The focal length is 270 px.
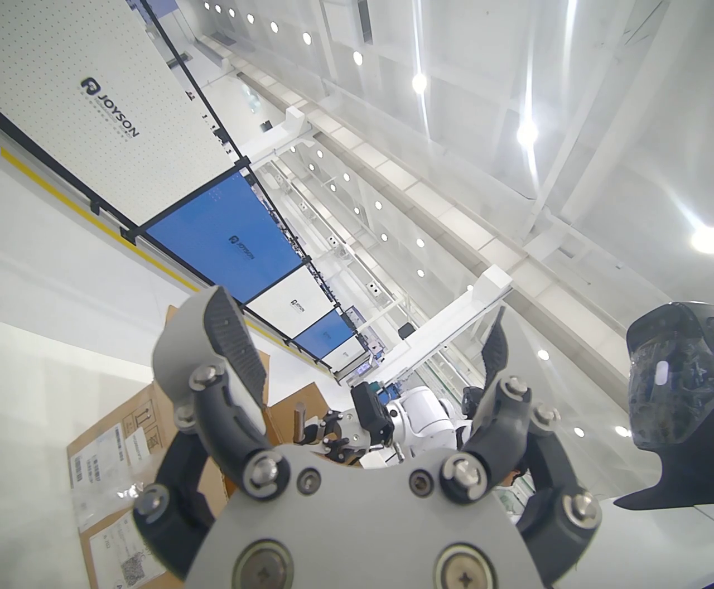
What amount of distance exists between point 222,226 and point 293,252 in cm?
82.4

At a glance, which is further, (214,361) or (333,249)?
(333,249)

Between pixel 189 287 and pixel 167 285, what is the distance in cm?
34.0

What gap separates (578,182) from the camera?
3.942 metres

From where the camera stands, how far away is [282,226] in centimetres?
276.6

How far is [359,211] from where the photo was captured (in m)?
8.545

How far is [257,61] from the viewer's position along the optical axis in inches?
316.99

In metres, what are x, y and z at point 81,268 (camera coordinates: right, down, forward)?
(-1.595, -0.150, 1.405)

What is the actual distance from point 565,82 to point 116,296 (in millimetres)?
5469

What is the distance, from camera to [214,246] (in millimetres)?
2497

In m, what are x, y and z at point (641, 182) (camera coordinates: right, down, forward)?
(3.786, -1.536, 3.325)

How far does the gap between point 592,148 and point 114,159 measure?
5.476 metres

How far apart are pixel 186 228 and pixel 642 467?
323.87 inches

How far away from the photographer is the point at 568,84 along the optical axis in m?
3.344

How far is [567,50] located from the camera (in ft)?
10.201

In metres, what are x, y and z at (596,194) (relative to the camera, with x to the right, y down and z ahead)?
(3.504, -1.521, 3.837)

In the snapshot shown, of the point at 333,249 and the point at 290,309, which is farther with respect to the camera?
the point at 333,249

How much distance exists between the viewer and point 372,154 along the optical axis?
6921 millimetres

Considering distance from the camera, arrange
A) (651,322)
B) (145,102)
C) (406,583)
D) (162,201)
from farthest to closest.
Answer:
1. (162,201)
2. (145,102)
3. (651,322)
4. (406,583)

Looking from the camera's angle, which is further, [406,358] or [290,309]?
[406,358]

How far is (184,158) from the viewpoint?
1.907 meters

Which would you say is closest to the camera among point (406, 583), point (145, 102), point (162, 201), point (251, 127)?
point (406, 583)

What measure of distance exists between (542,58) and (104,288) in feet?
17.970
